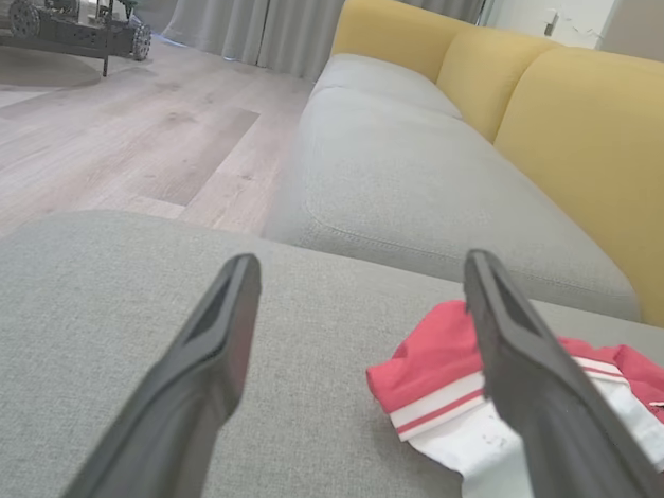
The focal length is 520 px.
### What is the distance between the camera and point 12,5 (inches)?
Roughly 89.3 in

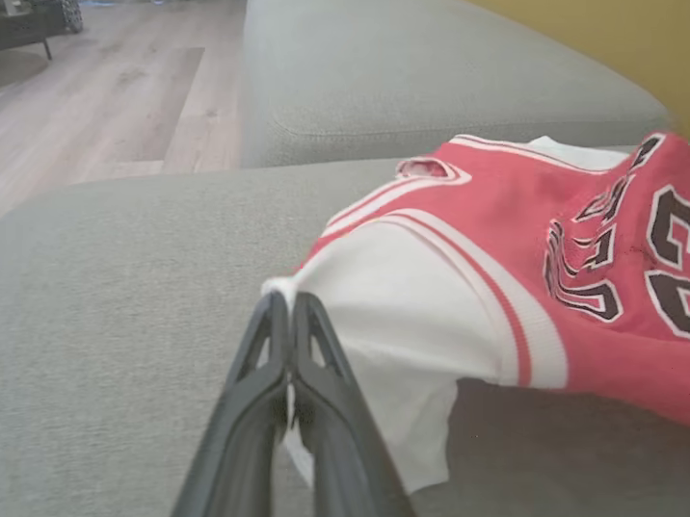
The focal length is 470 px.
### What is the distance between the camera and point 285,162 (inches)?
Roughly 22.5 in

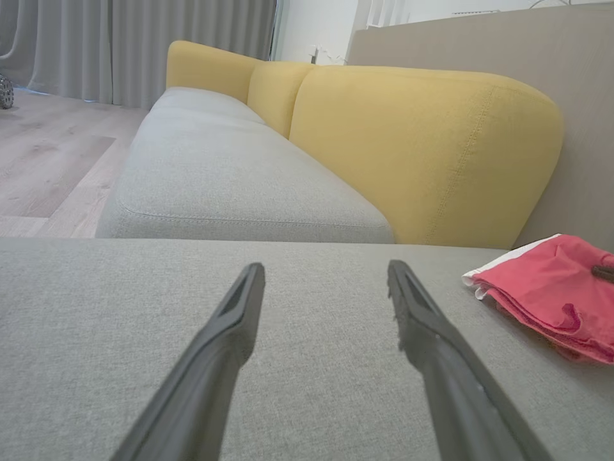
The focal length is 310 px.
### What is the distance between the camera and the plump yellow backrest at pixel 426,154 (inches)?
Roughly 24.8 in

